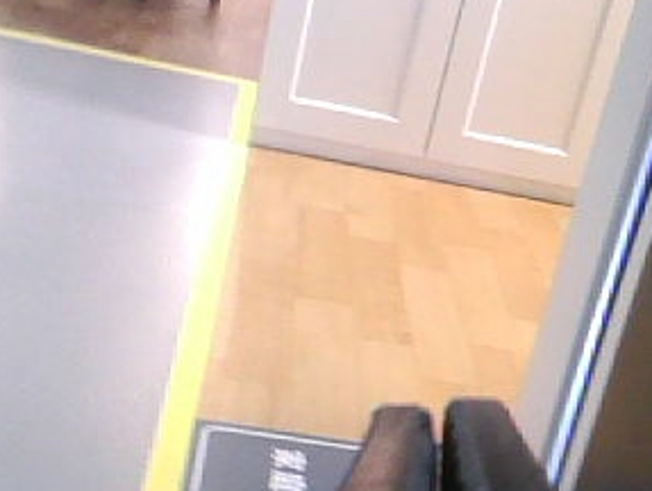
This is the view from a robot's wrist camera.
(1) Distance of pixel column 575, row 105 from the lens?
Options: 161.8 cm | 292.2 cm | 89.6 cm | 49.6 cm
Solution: 292.2 cm
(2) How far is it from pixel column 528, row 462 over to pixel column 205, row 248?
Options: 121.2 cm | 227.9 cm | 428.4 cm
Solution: 227.9 cm
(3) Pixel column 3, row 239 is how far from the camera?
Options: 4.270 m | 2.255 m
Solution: 2.255 m
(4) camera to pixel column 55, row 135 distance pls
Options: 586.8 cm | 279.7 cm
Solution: 279.7 cm
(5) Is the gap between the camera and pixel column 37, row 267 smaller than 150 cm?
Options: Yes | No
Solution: No
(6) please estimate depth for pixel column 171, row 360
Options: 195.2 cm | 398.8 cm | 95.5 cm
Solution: 195.2 cm
